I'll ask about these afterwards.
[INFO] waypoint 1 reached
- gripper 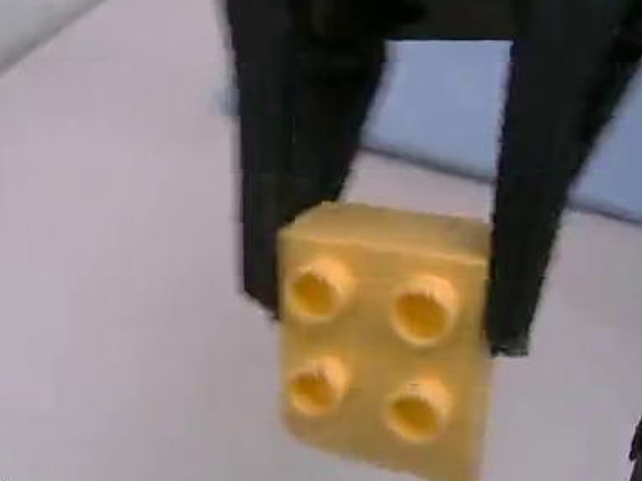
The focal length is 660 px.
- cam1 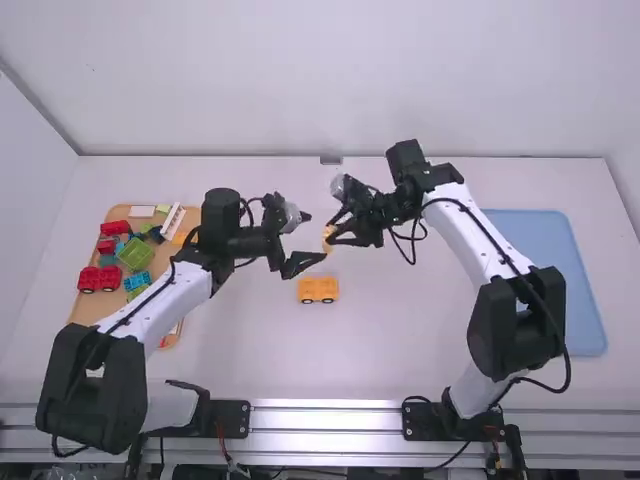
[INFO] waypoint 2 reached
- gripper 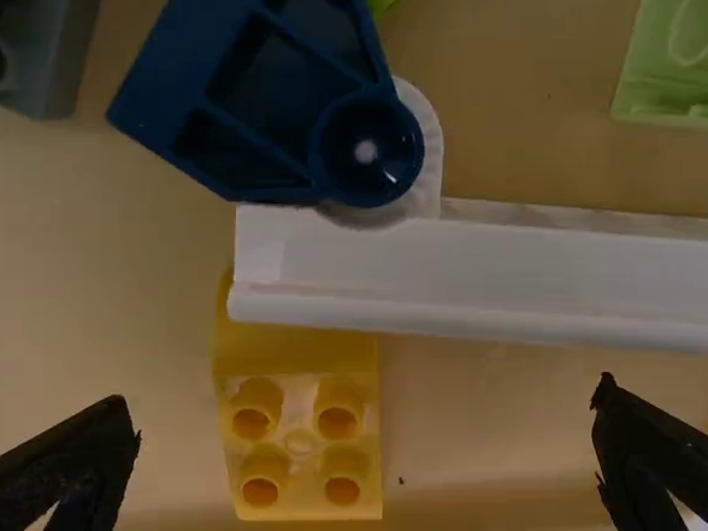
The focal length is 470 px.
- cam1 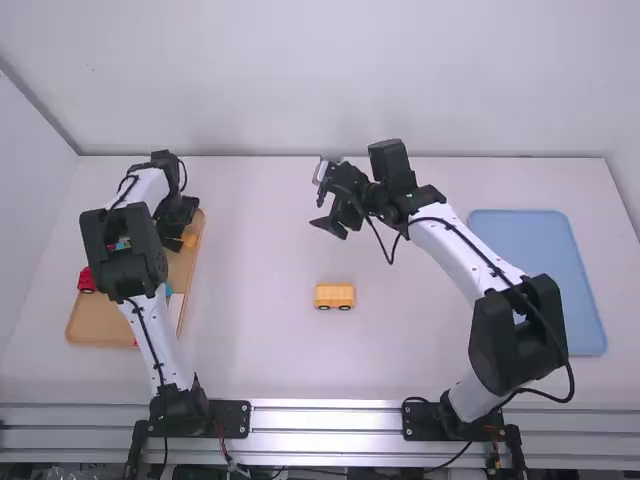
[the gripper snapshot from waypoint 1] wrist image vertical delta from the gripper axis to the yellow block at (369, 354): up: 0.015 metres
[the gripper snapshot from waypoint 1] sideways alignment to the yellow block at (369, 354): right: 0.008 metres
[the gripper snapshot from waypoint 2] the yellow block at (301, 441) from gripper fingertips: 0.014 metres
